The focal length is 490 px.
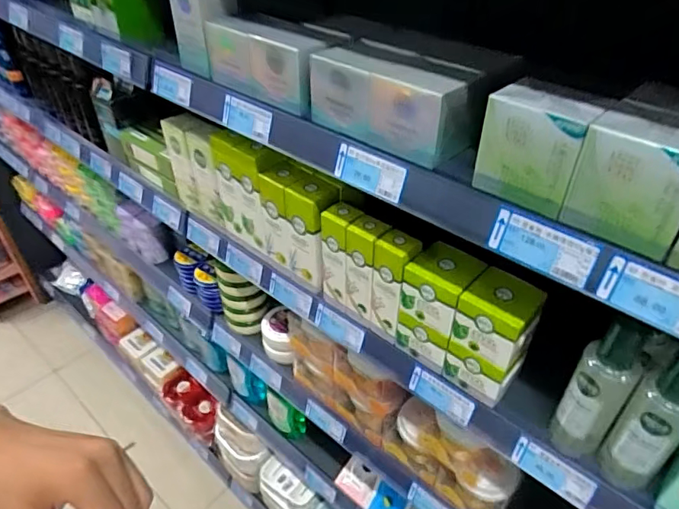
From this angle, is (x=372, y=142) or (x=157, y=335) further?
(x=157, y=335)

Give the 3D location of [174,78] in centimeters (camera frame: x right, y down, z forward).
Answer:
(-22.1, -23.7, 67.0)

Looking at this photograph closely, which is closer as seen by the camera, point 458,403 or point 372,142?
point 372,142

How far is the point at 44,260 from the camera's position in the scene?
2.076m

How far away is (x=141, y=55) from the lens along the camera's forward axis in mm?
708

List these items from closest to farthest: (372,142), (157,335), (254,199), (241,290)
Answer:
1. (372,142)
2. (254,199)
3. (241,290)
4. (157,335)

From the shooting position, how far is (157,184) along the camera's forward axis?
898mm

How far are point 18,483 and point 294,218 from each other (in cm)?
38.0

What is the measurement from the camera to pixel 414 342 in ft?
1.882

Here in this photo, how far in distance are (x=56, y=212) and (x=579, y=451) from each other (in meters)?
1.708

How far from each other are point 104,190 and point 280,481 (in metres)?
0.793

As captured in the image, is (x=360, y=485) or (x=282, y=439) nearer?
(x=360, y=485)

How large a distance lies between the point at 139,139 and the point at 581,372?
788 mm

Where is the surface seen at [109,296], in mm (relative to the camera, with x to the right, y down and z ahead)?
(-701, 129, 1538)

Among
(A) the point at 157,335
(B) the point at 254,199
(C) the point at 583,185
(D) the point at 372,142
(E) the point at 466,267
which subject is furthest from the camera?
(A) the point at 157,335

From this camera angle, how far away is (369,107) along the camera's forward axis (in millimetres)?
457

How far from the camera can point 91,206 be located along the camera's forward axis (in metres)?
1.288

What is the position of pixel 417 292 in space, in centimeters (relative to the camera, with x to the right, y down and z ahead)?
(8.5, 4.1, 52.7)

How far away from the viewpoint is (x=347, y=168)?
0.496m

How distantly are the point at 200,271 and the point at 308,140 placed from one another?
546 mm

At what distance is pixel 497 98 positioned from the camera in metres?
0.362

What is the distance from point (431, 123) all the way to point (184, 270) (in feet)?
2.476

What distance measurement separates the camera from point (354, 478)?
975 millimetres
